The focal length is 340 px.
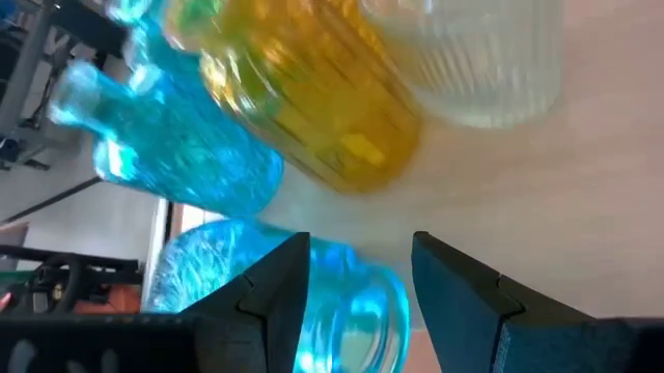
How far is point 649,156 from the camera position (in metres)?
0.116

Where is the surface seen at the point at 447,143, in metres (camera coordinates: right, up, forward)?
(0.052, 0.021, 0.155)

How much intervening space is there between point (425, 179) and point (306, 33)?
3.33 inches

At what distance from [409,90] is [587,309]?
4.15 inches

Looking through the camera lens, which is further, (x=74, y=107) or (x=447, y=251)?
(x=74, y=107)

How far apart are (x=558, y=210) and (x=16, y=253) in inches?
80.90

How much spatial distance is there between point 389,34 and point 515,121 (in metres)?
0.069

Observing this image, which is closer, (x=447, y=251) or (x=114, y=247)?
(x=447, y=251)

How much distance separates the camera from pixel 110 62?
3.218m

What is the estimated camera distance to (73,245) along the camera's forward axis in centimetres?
251.1

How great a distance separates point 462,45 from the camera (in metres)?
0.109

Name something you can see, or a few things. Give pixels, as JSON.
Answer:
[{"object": "blue vase", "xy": [354, 309]}]

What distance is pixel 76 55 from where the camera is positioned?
356.7 cm

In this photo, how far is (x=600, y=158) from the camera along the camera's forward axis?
0.405ft

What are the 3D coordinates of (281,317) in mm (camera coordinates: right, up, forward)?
(-11, -26, 68)

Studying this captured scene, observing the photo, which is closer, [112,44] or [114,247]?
[114,247]

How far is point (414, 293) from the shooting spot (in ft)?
0.476

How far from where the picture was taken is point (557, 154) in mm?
131
